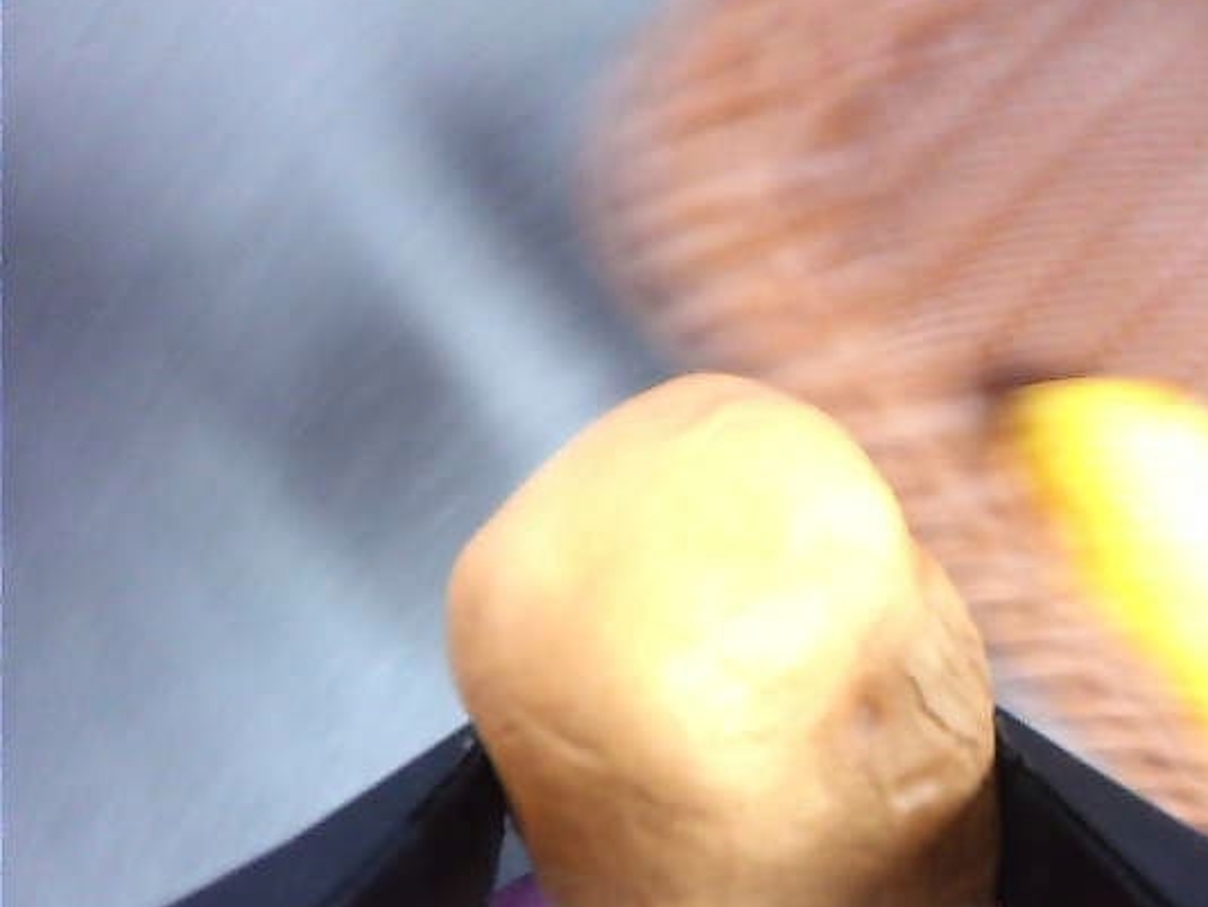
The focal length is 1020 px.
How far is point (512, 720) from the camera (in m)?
0.10
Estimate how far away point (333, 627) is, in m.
0.28
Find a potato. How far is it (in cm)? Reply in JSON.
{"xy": [720, 668], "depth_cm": 8.7}
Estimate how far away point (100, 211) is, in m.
0.27
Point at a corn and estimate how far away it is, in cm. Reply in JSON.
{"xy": [1193, 548], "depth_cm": 16.5}
